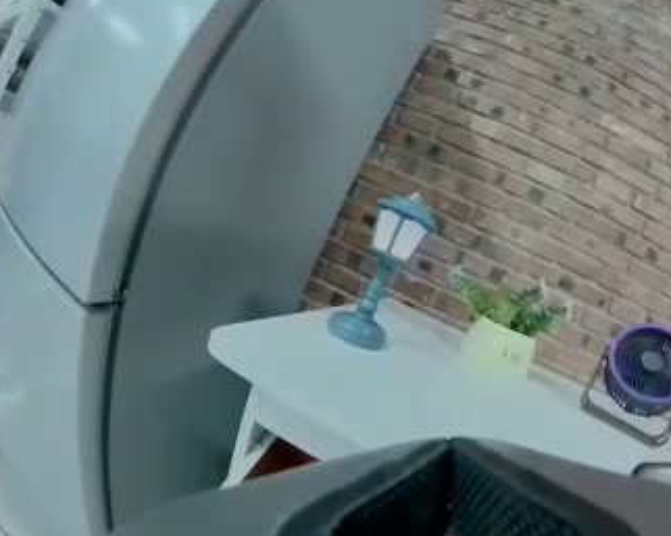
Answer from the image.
What's the camera depth reading for the spot at pixel (438, 411)? A rough figure will do. Answer: 0.26 m.
How far away from the viewer does the spot at pixel (553, 376) sit? A rough figure will do. Answer: 0.58 m.
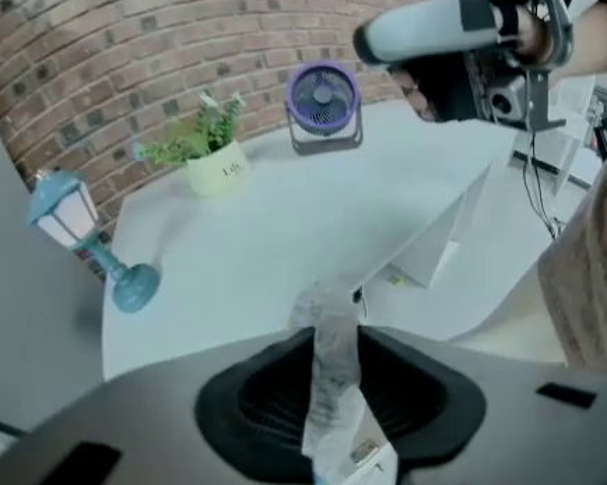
What's the camera depth reading for the spot at pixel (221, 287)? A rough figure will do. Answer: 0.25 m.
How far away from the viewer does the spot at pixel (404, 260) sit? A rough figure will do. Answer: 0.99 m.
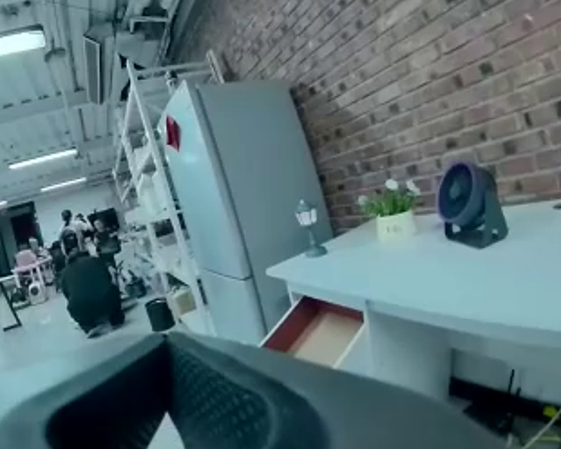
What's the camera depth reading for the spot at pixel (15, 229)? A rough figure will do. Answer: 2.82 m.
How far away from the viewer does the spot at pixel (295, 350) sit? A rough figure will do. Answer: 0.93 m.
